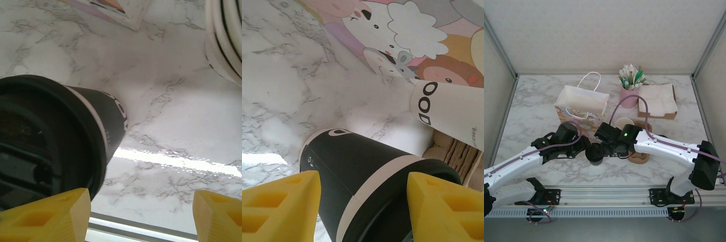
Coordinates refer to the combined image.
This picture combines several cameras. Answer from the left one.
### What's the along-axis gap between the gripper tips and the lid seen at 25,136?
17 mm ahead.

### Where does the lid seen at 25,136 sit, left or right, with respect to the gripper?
Easy: left.

